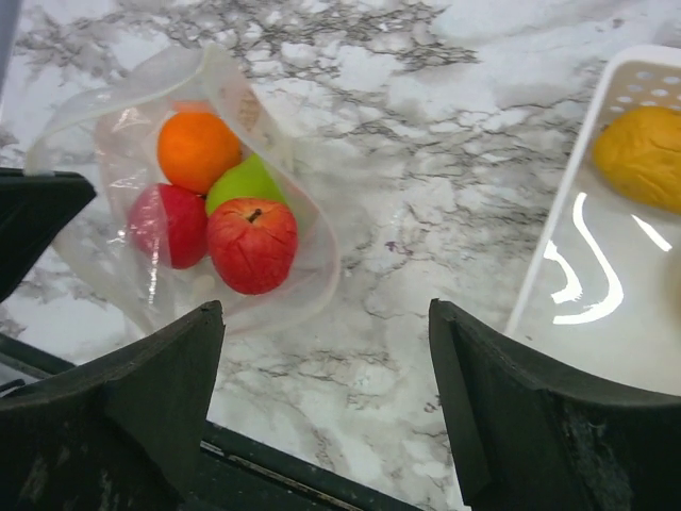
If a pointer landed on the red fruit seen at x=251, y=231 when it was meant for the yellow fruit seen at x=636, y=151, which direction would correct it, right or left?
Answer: right
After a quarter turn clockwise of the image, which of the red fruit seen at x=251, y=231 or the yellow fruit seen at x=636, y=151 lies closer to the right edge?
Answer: the yellow fruit
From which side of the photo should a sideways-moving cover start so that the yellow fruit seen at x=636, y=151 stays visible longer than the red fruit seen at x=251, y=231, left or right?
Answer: left
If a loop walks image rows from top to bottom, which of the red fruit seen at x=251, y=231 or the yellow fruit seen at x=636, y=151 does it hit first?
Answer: the yellow fruit
